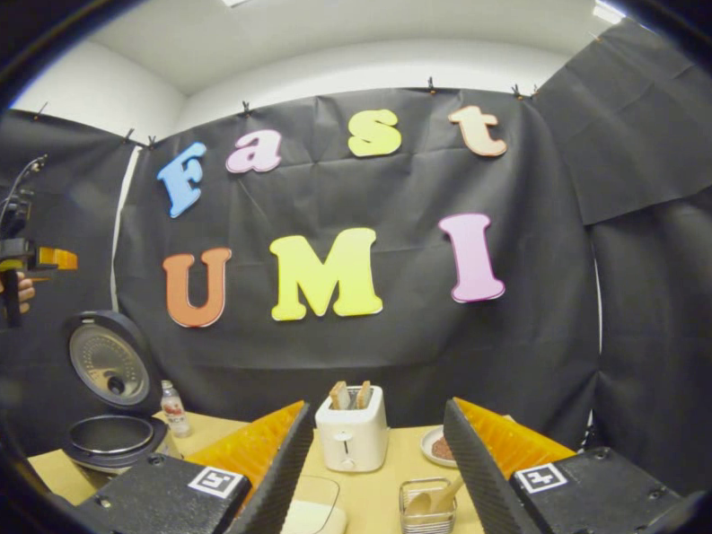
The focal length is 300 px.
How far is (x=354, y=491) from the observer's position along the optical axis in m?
0.396

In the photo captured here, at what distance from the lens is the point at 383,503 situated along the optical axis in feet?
1.147

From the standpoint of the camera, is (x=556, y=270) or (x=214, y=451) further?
(x=556, y=270)

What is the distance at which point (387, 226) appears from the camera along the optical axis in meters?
0.915

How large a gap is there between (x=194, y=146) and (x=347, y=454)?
4.384 ft

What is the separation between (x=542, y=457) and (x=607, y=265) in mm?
982

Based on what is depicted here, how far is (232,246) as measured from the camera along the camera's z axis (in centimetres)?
93.6

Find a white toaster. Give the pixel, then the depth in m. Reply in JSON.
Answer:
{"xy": [354, 430], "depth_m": 0.468}

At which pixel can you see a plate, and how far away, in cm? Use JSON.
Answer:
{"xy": [435, 448], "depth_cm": 52.5}

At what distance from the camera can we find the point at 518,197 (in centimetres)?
84.1

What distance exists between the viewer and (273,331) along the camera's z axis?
2.876 feet

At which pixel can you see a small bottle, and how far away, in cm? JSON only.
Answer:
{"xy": [175, 409], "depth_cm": 59.3}

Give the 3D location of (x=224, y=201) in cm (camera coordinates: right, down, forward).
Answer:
(-48.5, -28.3, 96.5)

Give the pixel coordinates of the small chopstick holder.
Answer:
(426, 523)

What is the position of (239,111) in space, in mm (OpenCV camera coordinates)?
(-547, -832, 1077)

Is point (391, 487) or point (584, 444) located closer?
point (391, 487)

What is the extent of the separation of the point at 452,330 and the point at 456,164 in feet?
2.104

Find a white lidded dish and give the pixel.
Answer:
(308,529)

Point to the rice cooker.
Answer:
(111,413)

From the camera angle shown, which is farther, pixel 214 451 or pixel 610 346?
pixel 610 346

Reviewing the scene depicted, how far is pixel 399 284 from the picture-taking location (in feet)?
2.836

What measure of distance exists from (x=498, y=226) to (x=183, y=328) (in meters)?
1.145

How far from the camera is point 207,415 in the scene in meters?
0.821
